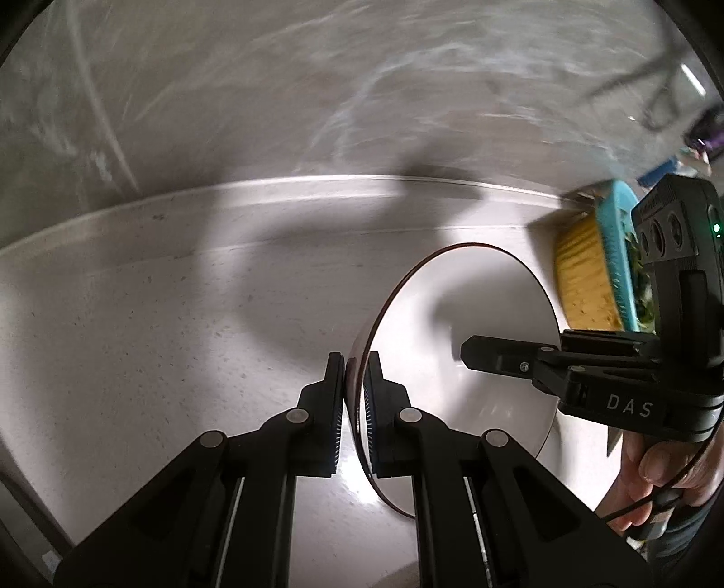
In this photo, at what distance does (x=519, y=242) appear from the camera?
0.359 metres

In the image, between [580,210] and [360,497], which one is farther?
[580,210]

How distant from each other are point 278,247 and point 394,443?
0.217 m

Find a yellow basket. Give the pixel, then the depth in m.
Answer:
(584,276), 0.320 m

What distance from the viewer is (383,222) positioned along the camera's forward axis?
0.273 m

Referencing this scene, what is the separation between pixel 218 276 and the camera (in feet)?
0.744

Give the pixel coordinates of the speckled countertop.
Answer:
[159,353]

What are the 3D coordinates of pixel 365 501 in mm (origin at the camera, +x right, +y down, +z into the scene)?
(11, 201, 211)

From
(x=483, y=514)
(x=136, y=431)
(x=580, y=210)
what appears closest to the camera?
(x=483, y=514)

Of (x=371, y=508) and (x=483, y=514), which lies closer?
(x=483, y=514)

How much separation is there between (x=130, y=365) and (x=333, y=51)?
279mm

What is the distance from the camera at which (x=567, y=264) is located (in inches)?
13.98

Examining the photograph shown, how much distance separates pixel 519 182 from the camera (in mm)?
274

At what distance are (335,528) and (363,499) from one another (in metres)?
0.043

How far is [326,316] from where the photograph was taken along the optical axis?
0.249m

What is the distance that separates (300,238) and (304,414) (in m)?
0.207

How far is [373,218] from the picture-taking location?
261 millimetres

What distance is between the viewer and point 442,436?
64mm

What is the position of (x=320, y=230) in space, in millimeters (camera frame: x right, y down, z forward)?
(-32, -57, 261)
